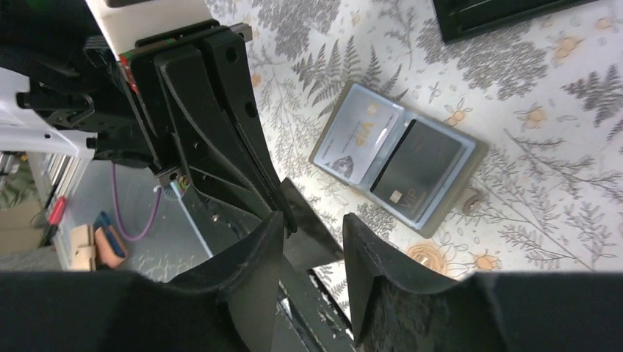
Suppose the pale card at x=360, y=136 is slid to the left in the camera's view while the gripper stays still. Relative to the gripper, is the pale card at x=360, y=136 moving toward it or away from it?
toward it
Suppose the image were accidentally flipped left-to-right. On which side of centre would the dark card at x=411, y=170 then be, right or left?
left
